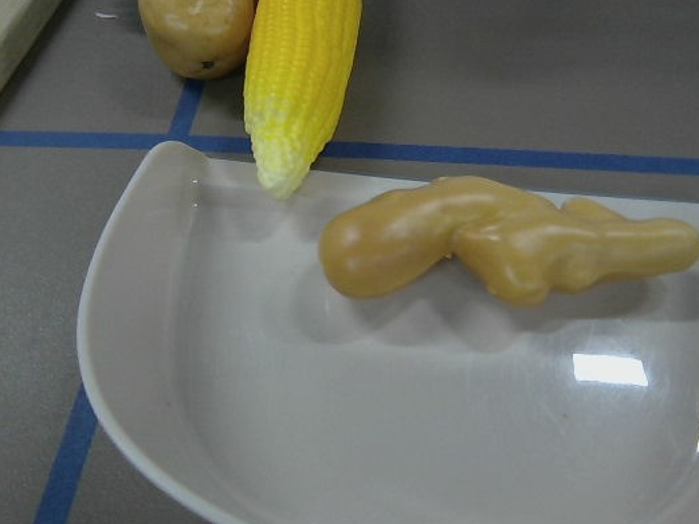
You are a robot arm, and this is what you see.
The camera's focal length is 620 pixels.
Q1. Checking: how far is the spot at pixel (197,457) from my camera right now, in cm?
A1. Around 20.5 cm.

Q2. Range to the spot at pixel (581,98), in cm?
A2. I'd estimate 29.5 cm.

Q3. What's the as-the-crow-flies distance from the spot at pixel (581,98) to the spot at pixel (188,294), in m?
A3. Just about 0.201 m.

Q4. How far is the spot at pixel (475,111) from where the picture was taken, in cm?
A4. I'd estimate 29.2 cm.

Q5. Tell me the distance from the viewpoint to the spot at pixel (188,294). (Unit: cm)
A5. It's about 24.1 cm away.

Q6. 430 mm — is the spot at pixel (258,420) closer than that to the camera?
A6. yes

